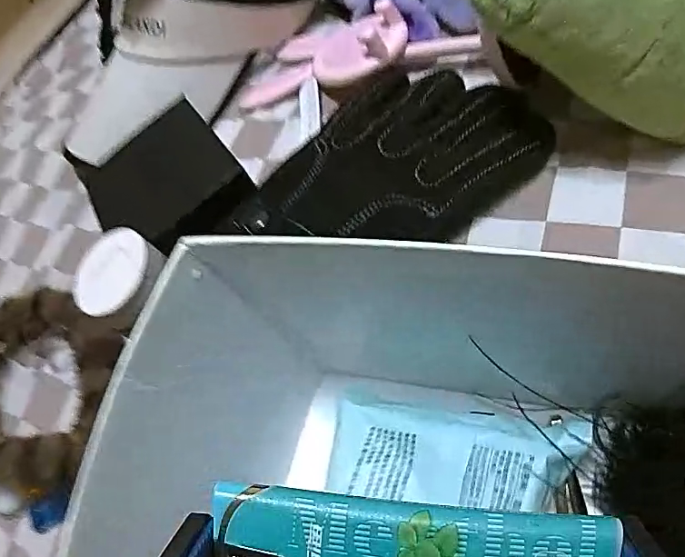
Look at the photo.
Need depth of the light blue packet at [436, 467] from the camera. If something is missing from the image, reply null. Approximately 195 mm.
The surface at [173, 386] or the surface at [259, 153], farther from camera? Looks like the surface at [259, 153].
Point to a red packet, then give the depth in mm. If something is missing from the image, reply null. null
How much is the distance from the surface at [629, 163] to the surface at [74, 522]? Best guess: 302 mm.
